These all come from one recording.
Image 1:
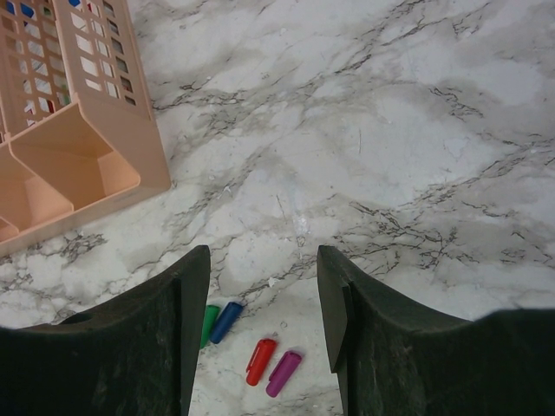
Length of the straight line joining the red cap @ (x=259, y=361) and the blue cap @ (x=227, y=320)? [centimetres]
4 cm
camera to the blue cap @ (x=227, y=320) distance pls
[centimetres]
29 cm
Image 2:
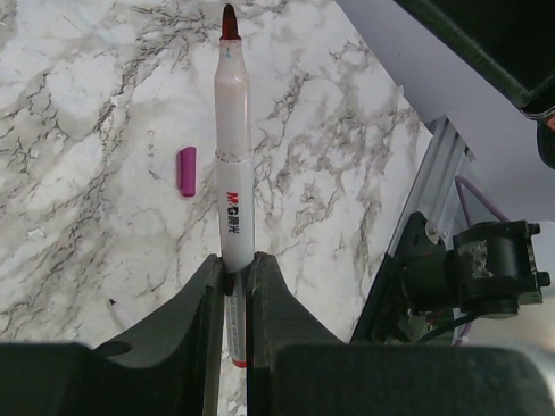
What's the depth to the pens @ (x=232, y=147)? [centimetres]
11 cm
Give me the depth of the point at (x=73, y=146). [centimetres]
31 cm
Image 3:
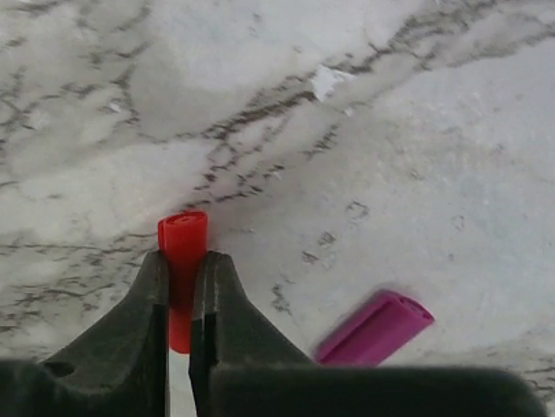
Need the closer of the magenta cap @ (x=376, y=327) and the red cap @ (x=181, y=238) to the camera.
the red cap
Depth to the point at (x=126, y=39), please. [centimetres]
13 cm
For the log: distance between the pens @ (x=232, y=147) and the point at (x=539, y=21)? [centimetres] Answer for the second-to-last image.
7 cm
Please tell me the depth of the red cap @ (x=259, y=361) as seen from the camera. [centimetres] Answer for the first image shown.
28 cm
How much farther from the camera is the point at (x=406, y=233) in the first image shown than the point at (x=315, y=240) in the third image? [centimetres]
10 cm
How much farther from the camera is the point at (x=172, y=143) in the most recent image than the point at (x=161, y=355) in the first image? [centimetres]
6 cm
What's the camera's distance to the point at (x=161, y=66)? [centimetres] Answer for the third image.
14 cm
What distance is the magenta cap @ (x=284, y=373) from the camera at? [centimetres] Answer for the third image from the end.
28 cm
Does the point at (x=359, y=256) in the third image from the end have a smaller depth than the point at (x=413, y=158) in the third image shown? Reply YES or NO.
NO
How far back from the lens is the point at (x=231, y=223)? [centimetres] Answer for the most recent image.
16 cm
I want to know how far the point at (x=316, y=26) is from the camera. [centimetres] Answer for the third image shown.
14 cm
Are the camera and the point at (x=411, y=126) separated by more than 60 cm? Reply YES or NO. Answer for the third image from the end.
NO
